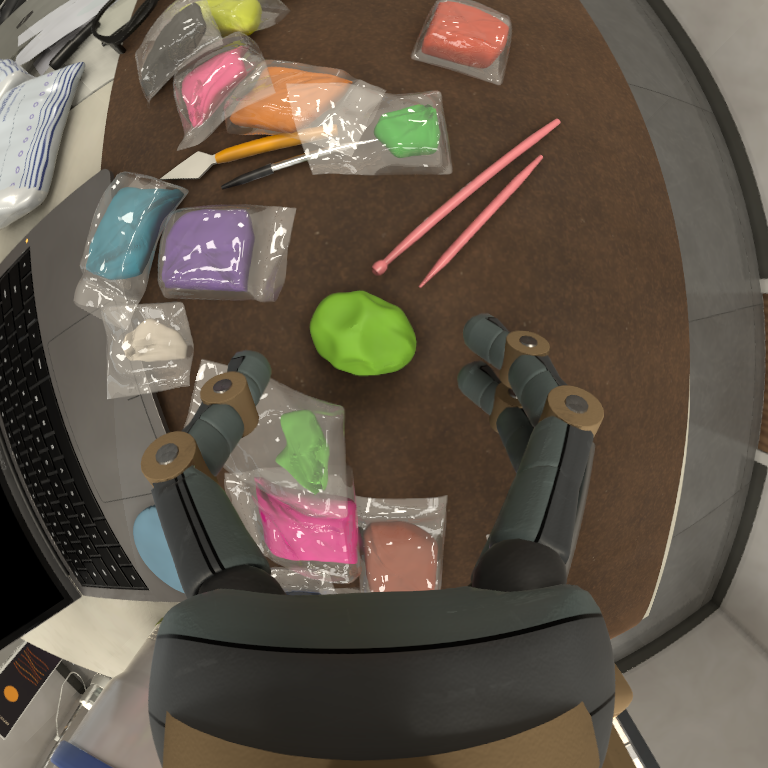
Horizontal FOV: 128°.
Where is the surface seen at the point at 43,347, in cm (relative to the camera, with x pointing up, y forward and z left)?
(2.6, 15.5, 23.8)

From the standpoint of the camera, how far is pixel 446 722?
0.072ft

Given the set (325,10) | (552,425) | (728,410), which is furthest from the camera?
(728,410)

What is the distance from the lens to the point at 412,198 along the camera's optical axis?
161 mm

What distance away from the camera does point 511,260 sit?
16.8 centimetres

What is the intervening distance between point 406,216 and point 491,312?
67 mm

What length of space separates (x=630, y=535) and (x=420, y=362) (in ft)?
0.73

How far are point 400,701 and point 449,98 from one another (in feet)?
0.78

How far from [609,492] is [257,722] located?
24.9cm

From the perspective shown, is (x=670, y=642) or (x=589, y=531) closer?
(x=589, y=531)

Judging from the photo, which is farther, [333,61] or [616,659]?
[616,659]

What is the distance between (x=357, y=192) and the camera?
0.523ft

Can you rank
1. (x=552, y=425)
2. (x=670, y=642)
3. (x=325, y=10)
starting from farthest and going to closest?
(x=670, y=642) → (x=325, y=10) → (x=552, y=425)

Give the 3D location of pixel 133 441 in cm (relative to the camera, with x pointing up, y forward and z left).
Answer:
(-3.5, 16.9, 15.2)

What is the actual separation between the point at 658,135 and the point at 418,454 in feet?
5.32

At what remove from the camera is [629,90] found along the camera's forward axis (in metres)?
0.14

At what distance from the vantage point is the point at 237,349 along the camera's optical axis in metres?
0.17

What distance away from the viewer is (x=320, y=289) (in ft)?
0.55

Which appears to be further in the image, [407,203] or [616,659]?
[616,659]

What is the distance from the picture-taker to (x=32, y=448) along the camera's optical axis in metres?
0.17

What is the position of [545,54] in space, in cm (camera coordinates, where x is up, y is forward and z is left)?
(22.9, 14.1, -11.2)

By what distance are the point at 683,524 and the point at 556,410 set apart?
74.03 inches

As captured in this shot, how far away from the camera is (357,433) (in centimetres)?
18.2
